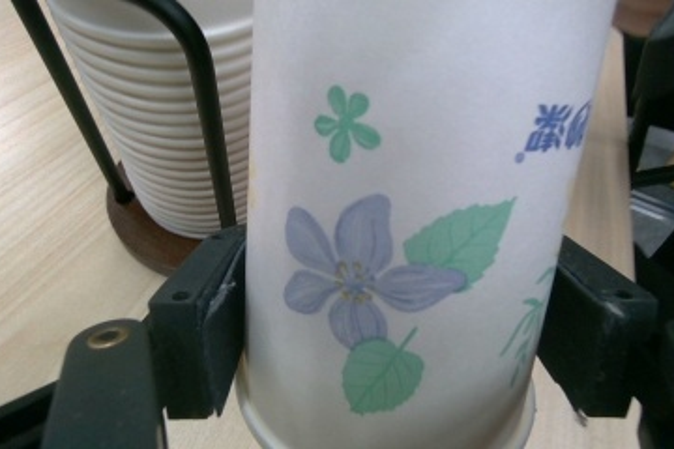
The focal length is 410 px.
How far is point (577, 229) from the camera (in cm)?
25.0
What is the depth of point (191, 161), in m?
0.149
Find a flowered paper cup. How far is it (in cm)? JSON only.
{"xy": [420, 98], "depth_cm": 4.4}
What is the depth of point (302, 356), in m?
0.059
